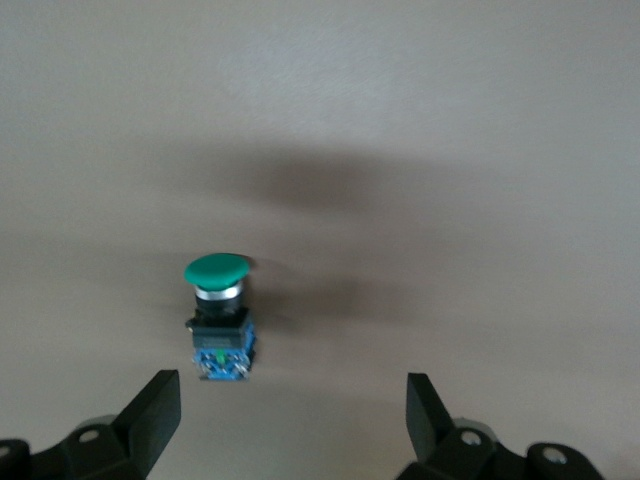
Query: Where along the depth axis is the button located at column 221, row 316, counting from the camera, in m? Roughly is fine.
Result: 0.24 meters.
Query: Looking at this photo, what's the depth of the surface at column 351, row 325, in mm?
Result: 270 millimeters.
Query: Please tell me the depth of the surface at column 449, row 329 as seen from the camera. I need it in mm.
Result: 269 millimeters.
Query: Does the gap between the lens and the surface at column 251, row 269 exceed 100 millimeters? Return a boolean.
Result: True
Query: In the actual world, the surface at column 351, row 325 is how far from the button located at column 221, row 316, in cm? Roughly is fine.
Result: 9 centimeters.
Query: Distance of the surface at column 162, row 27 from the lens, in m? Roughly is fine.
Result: 0.22 meters.
